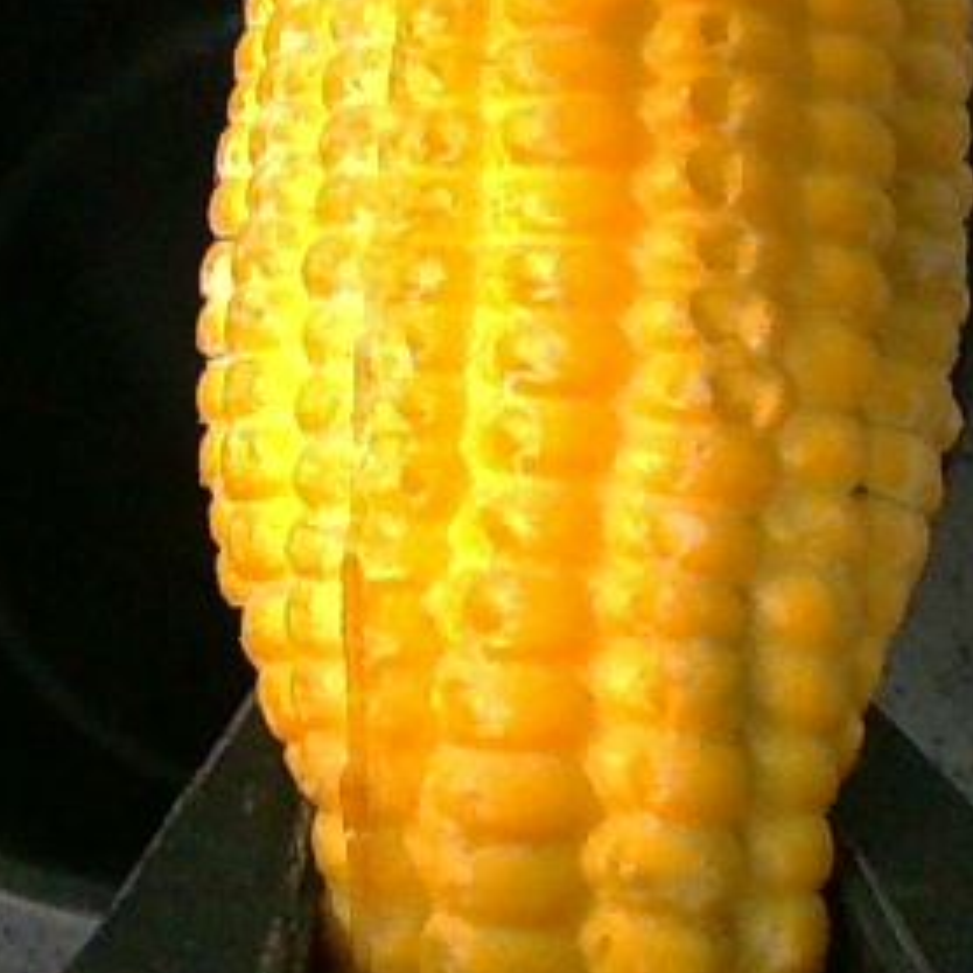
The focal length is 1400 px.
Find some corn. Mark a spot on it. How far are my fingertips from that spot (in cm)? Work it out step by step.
Where the fingertips would meet: at (530, 630), depth ≈ 10.0 cm
Corn: at (596, 197), depth ≈ 7.2 cm
Ahead = object depth − fingertip depth = 7.2 − 10.0 = -2.8 cm
Right of the fingertips ≈ 0.1 cm
Down from the fingertips ≈ -2.9 cm
Straight-line distance = √(ahead² + right² + down²) = √((-2.8)² + 0.1² + (-2.9)²) = 4.0 cm
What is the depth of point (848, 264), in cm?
7.4
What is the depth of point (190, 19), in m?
0.260
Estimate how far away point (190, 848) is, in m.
0.073
